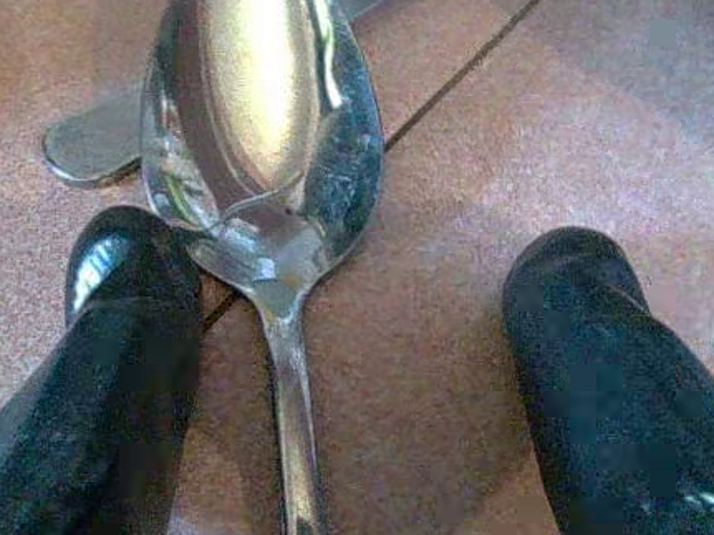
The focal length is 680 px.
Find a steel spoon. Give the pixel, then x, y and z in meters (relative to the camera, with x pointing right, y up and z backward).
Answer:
(259, 78), at (-0.017, 0.032, -0.111)

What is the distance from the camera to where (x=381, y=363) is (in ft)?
0.355

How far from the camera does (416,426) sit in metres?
0.105

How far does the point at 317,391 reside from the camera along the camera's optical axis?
10.3 centimetres

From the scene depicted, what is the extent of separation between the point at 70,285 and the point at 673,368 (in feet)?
0.251

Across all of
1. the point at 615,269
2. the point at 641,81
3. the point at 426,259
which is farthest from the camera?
the point at 641,81

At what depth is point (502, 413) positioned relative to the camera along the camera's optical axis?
4.24 inches

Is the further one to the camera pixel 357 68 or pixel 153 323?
pixel 357 68

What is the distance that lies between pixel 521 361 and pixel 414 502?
0.085 ft

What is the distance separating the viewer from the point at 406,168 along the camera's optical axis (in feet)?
0.423

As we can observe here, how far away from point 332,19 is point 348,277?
46mm

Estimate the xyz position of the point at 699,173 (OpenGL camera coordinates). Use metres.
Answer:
(0.069, 0.019, -0.140)

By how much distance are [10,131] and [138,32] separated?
34 mm

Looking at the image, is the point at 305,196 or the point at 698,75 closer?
the point at 305,196

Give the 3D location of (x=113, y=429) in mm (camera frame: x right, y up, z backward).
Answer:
(-23, -15, -61)

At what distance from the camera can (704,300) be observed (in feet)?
0.410

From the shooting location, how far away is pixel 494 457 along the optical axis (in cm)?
10.4

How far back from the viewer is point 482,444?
10.5 cm
